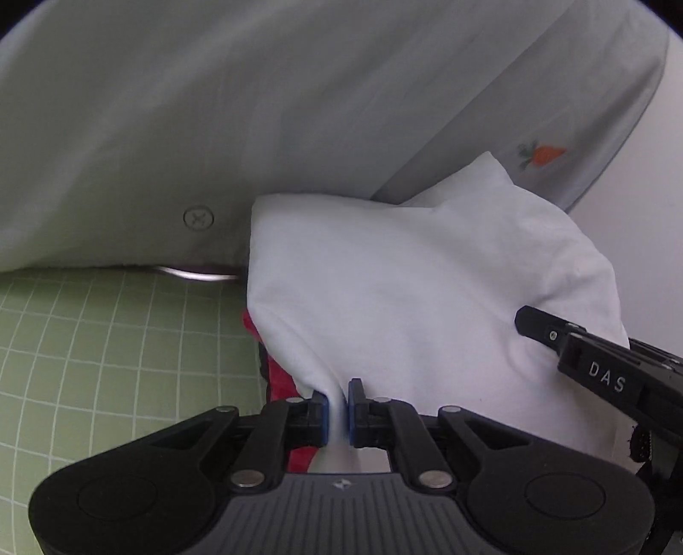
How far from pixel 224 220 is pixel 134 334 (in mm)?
136

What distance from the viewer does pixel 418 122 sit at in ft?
0.698

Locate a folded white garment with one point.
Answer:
[418, 290]

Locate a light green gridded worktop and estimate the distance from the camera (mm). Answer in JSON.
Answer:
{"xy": [106, 354], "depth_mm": 220}

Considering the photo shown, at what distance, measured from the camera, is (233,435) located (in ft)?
0.267

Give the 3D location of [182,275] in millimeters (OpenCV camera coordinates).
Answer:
(-177, -35, 321)

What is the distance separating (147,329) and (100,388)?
77 mm

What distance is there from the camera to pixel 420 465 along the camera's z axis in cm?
6.2

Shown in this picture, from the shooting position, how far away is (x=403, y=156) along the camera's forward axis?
24.2cm

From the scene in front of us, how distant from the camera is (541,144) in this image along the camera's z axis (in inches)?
9.74

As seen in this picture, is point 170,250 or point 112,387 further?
point 170,250

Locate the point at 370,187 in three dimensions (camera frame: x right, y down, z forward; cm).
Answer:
(2.6, -10.7, 27.0)

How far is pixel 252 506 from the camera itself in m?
0.050

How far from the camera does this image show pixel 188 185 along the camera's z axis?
21.1 centimetres

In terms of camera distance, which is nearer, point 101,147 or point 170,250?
point 101,147

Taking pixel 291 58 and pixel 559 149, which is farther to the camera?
pixel 559 149

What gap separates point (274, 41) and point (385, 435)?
0.696ft

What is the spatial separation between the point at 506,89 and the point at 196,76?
23.8 cm

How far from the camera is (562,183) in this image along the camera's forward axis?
0.873ft
